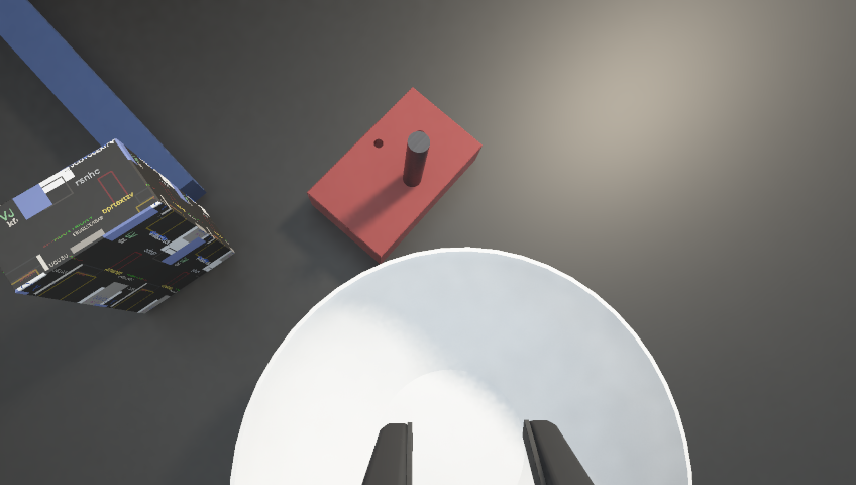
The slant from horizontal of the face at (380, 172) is 0°.
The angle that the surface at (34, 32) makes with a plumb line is 90°.
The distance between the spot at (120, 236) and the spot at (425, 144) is 15 centimetres.
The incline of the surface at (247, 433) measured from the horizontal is 81°.
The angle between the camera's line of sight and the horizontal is 76°.
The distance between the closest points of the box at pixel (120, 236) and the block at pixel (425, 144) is 6 centimetres.
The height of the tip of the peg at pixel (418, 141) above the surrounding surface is 5 centimetres.
